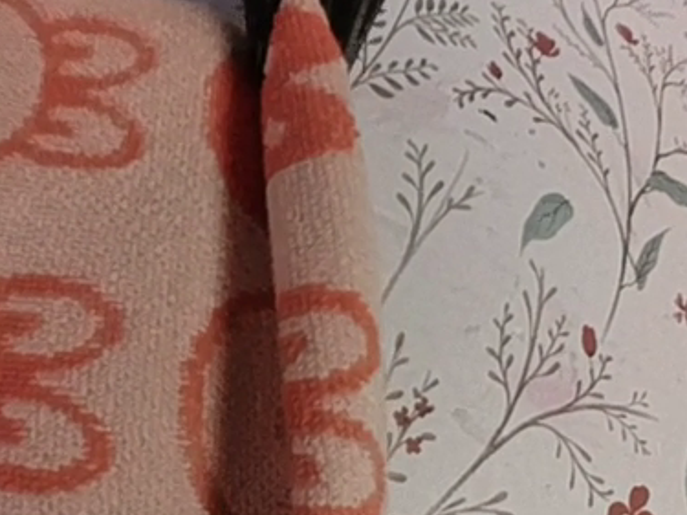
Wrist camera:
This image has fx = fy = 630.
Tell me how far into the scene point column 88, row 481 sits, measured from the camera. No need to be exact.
3in
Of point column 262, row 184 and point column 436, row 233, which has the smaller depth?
point column 262, row 184
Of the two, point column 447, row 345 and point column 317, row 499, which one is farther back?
point column 447, row 345
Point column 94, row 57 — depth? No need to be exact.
5in
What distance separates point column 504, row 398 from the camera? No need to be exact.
5in
